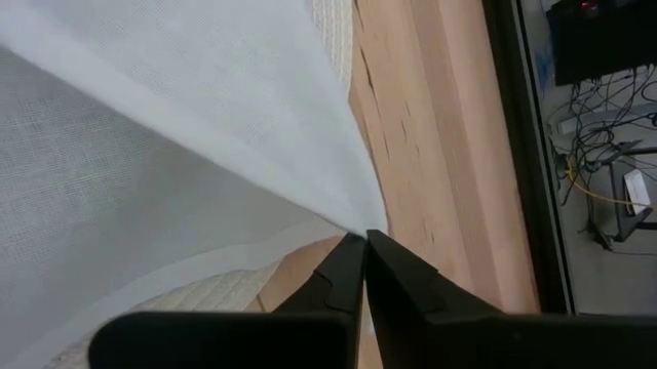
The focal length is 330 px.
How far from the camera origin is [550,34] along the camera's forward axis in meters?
1.943

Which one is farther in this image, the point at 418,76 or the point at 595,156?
the point at 595,156

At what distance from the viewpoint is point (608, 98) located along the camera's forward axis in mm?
1979

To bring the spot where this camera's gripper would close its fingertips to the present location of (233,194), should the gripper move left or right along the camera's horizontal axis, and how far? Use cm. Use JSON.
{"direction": "left", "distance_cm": 5.4}

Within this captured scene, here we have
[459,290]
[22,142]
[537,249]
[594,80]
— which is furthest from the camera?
[594,80]

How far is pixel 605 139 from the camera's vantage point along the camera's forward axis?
2067mm

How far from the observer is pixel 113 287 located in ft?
0.398

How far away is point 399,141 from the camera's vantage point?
0.203 m

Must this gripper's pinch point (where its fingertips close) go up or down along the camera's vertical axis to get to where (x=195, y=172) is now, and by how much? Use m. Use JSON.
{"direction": "up", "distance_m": 0.024}

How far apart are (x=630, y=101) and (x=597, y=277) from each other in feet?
3.645

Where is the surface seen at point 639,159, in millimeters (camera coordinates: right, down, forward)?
(2019, -180, 2158)

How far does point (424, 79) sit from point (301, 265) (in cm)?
14.2

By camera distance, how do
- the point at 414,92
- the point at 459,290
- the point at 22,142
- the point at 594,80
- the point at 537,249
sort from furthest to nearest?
1. the point at 594,80
2. the point at 537,249
3. the point at 414,92
4. the point at 22,142
5. the point at 459,290

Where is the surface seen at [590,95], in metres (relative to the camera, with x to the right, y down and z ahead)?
(1.604, -0.563, 2.032)

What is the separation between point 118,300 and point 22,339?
27 millimetres

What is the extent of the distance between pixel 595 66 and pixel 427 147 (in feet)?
7.255

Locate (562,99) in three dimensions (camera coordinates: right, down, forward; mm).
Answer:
(1399, -527, 1995)

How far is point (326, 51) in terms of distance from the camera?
0.565ft

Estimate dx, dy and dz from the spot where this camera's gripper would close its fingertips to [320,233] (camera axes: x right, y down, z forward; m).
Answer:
(-0.016, 0.005, 0.062)

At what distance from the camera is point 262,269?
15.4 centimetres

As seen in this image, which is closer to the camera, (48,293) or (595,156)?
(48,293)

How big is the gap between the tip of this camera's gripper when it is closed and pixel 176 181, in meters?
0.080

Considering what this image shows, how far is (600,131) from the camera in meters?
2.046

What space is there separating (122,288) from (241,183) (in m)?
0.060

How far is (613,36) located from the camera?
5.653 feet

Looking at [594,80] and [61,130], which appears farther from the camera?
[594,80]

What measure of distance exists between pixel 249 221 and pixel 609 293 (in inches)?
114.50
